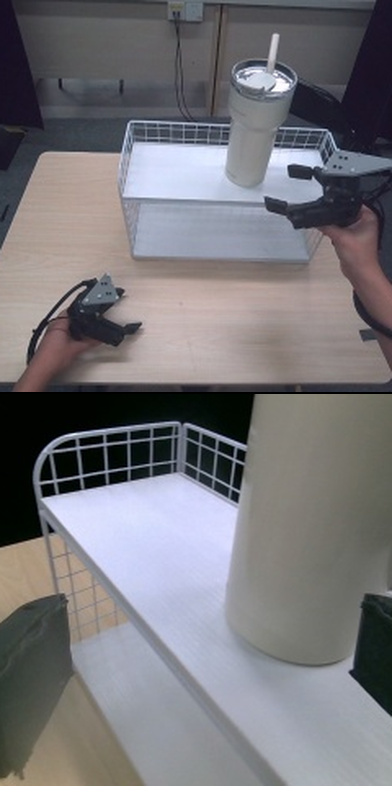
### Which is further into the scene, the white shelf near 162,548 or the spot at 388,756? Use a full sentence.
In this photo, of the white shelf near 162,548 and the spot at 388,756, the more distant one is the white shelf near 162,548.

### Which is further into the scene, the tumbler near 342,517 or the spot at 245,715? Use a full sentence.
In this photo, of the tumbler near 342,517 and the spot at 245,715, the more distant one is the spot at 245,715.

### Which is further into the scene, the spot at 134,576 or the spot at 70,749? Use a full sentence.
In this photo, of the spot at 134,576 and the spot at 70,749, the more distant one is the spot at 70,749.

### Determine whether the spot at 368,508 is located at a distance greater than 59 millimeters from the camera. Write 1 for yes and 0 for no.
1

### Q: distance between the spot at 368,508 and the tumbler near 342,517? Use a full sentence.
The segment joining the spot at 368,508 and the tumbler near 342,517 has a length of 9 millimeters.

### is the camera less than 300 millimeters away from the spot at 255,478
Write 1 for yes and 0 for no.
1

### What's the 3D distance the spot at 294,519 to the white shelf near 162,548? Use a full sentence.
A straight line from the spot at 294,519 to the white shelf near 162,548 would be 134 millimeters long.

